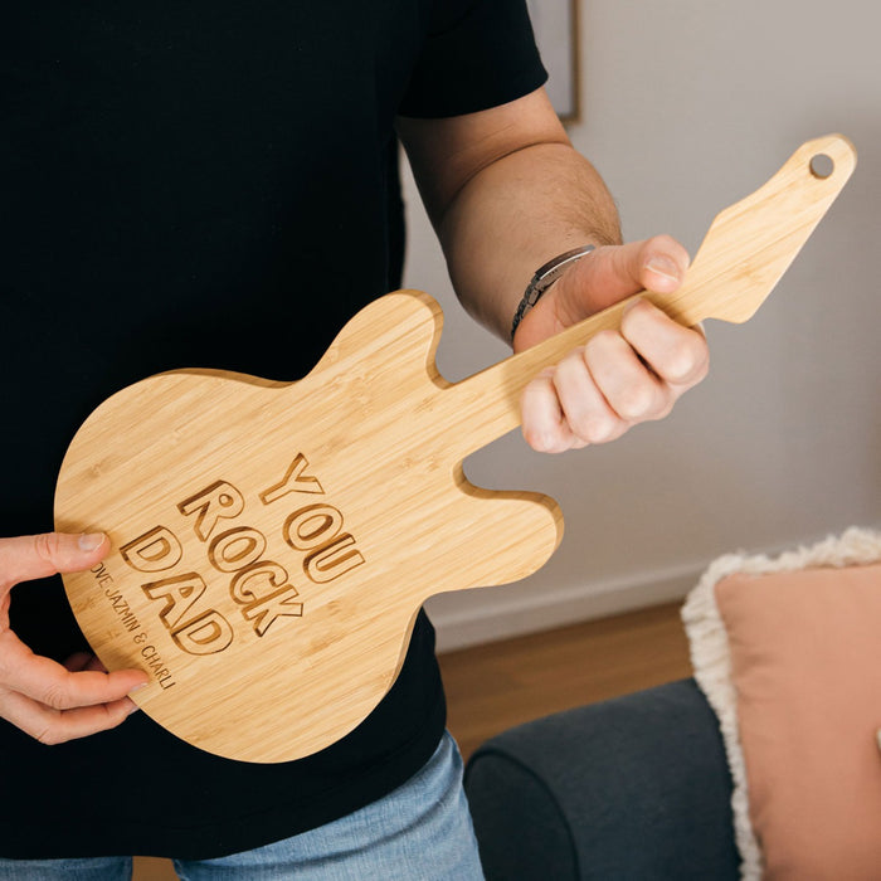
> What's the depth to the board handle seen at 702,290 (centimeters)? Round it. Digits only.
67
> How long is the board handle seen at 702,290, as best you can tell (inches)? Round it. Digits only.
9
